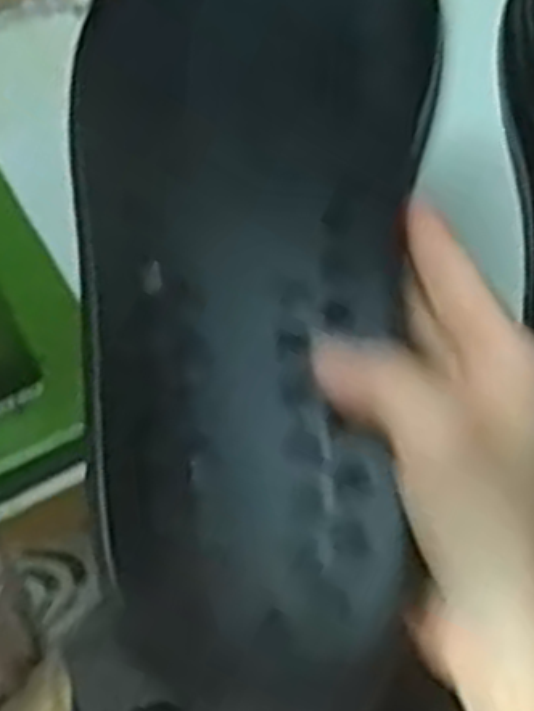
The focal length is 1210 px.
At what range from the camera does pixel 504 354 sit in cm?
34.7

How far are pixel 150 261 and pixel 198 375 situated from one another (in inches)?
1.59

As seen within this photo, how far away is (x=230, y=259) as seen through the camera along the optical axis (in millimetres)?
389

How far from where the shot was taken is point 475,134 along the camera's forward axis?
614mm

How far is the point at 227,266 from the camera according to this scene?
388mm

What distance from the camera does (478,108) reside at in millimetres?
621

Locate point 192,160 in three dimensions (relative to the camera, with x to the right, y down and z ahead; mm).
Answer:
(-23, -62, 400)

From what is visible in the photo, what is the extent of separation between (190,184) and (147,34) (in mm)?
62

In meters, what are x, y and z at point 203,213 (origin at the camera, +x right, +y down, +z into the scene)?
(-0.019, -0.044, 0.394)

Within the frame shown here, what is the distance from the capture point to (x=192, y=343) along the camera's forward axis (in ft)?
1.24

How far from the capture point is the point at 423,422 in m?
0.33

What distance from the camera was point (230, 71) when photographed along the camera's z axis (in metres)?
0.42

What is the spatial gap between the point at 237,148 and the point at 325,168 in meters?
0.03

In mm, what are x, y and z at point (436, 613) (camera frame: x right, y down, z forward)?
(48, 73, 334)

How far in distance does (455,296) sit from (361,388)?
0.05 m

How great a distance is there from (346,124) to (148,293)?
93 mm

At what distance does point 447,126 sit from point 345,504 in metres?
0.32

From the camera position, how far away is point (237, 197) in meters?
0.40
